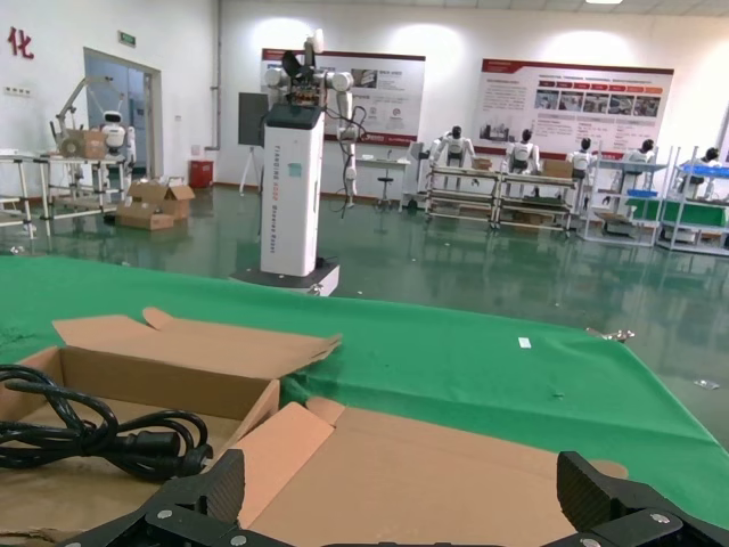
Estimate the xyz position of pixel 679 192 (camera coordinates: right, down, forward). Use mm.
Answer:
(3729, -1005, 5268)

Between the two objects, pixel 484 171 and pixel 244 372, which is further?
pixel 484 171

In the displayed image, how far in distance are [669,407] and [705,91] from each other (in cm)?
714.4

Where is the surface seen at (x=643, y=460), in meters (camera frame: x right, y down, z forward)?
(0.278, 0.186, 0.445)

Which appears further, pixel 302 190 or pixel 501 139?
pixel 501 139

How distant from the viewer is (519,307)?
3.272 m

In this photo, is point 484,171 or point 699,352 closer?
point 699,352

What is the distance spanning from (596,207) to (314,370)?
6101 mm

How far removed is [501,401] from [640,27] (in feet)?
23.503

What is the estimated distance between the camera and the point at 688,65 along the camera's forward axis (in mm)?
5789

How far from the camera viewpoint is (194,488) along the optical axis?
0.125 meters

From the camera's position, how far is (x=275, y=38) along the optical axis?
643.6cm

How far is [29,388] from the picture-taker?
0.380 meters

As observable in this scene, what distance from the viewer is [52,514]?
326 millimetres

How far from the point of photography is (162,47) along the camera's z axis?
5891 millimetres

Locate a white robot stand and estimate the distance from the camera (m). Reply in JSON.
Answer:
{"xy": [291, 193], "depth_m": 2.523}

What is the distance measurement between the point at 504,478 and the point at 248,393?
0.840 feet

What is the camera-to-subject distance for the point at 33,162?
427.2 cm
